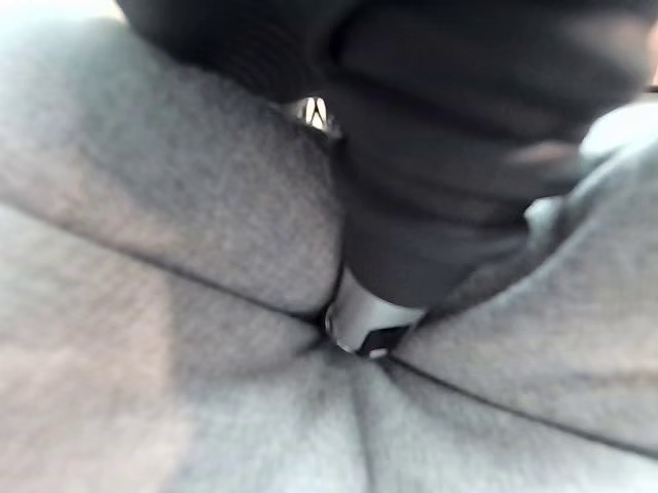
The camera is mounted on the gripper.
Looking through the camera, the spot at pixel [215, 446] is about 5.9cm away.
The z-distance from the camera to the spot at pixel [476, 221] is 5.9cm.
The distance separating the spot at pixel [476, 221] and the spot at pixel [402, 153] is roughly 2.0cm.
